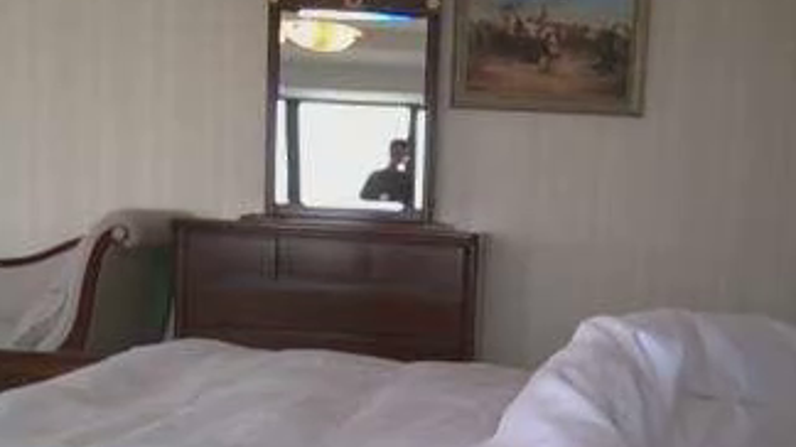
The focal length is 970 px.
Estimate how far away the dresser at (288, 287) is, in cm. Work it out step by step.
True size: about 112.1 cm
Edge pixels: (175, 283), (475, 294)
Apparent size = sqrt((475 - 175)^2 + (294 - 283)^2) = 300 px
Depth = focal length * true size / apparent size = 970 * 112.1 / 300 = 362.5 cm
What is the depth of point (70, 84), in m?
3.94
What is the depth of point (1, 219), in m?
4.03
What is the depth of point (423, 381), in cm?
188.9
